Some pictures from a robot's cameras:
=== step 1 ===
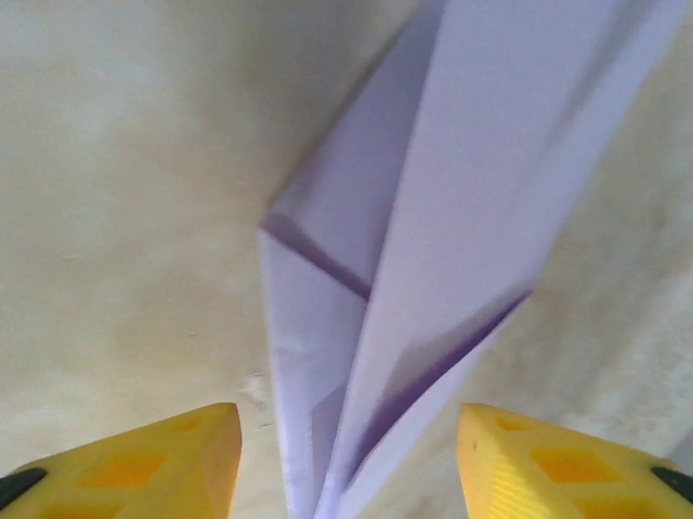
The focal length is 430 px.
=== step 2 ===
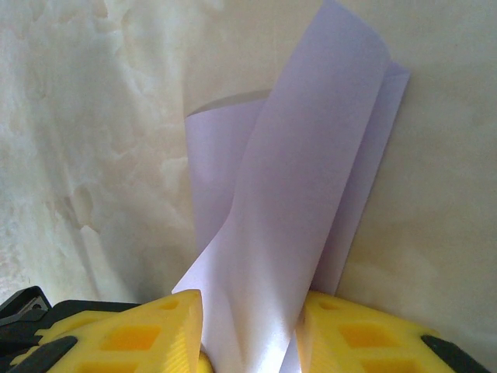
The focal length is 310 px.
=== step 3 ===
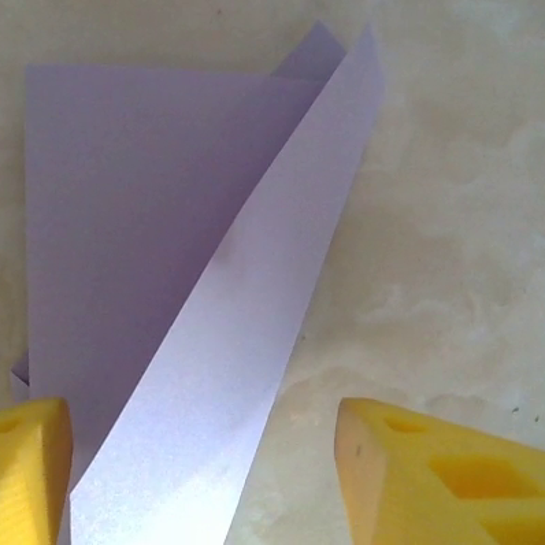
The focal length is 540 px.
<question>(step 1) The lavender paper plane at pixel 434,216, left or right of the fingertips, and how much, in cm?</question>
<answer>2.3 cm right</answer>
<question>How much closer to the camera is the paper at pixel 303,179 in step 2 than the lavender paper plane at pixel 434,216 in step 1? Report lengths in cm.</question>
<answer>3.0 cm</answer>
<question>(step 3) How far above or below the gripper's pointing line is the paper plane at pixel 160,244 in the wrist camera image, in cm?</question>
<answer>2.1 cm up</answer>
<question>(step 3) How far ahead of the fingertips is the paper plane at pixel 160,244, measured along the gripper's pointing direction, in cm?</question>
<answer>2.7 cm</answer>
